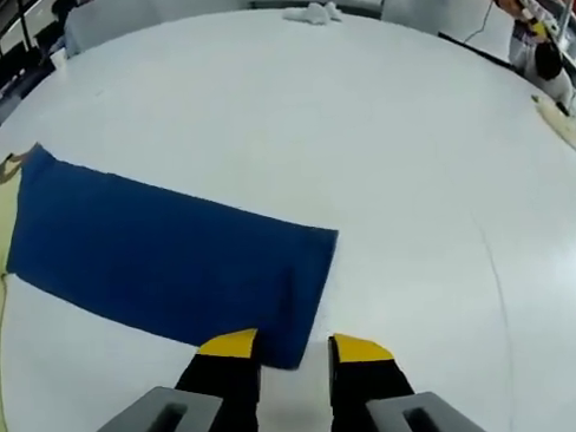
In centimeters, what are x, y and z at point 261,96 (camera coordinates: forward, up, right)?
(25.9, 13.5, -3.0)

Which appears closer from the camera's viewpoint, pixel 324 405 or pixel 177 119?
pixel 324 405

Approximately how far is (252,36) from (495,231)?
52.3 centimetres

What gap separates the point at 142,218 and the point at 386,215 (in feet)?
0.572

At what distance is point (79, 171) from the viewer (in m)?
0.187

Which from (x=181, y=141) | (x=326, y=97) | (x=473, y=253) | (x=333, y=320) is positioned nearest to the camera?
(x=333, y=320)

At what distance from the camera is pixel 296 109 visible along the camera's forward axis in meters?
0.244

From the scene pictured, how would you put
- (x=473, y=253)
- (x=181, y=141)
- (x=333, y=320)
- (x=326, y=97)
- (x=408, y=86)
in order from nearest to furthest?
(x=333, y=320), (x=473, y=253), (x=181, y=141), (x=326, y=97), (x=408, y=86)

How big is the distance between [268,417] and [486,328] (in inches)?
6.04

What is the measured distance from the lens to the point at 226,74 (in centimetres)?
29.7

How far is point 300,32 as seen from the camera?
43.1cm

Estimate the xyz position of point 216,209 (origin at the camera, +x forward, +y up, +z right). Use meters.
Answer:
(0.161, 0.004, -0.047)

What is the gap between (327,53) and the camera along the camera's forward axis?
1.155 ft

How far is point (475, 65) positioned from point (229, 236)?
81.0 centimetres

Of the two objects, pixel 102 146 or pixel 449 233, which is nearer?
pixel 449 233

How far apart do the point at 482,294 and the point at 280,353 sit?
0.483ft

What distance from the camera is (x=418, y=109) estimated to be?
263mm

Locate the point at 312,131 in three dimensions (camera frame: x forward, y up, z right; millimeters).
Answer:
(223, 78, 22)

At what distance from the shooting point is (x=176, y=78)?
300 mm

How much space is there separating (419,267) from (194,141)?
0.214m

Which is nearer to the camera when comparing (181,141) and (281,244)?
(281,244)

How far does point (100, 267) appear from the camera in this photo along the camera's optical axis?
13.4cm

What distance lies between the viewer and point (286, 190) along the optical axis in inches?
7.17
